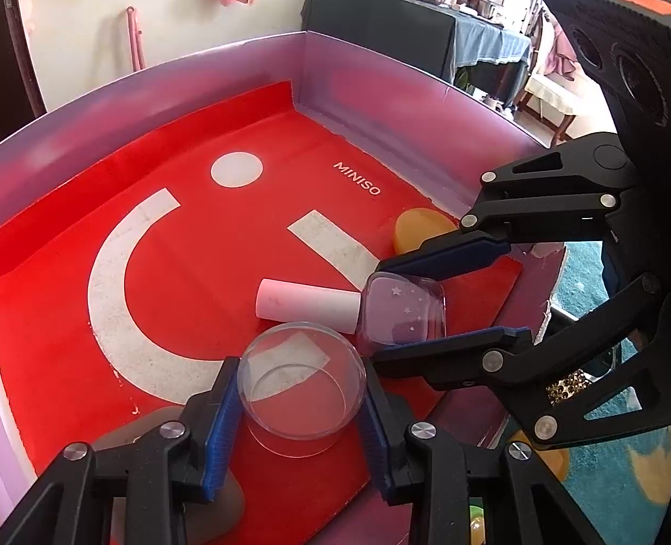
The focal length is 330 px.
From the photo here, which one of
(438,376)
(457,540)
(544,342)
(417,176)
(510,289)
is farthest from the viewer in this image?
(417,176)

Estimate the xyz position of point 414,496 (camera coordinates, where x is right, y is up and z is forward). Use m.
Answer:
(0.020, -0.052, 0.063)

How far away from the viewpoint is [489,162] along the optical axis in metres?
0.177

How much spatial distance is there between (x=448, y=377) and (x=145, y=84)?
203 millimetres

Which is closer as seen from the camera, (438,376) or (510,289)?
(438,376)

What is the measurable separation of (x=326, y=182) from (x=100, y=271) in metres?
0.134

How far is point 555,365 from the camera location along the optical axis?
0.077 meters

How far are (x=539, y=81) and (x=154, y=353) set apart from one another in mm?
2788

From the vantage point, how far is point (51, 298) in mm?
118

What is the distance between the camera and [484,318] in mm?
151

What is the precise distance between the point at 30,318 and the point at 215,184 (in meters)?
0.127

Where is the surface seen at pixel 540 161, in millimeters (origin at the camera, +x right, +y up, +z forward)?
(96, 51, 126)

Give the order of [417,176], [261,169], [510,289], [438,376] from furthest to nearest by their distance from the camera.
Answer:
[417,176]
[261,169]
[510,289]
[438,376]

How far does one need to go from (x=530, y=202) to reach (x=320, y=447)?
0.122 metres

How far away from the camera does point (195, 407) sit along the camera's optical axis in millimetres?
82

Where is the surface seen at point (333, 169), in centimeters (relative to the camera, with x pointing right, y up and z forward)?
(0.0, 6.3, 19.8)

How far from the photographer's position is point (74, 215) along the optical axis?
141 mm

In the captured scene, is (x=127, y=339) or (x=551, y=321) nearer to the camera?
(x=127, y=339)

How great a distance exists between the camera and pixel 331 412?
0.312 feet

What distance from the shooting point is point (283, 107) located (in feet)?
0.723

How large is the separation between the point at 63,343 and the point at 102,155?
105 mm

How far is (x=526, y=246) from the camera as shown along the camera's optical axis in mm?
178
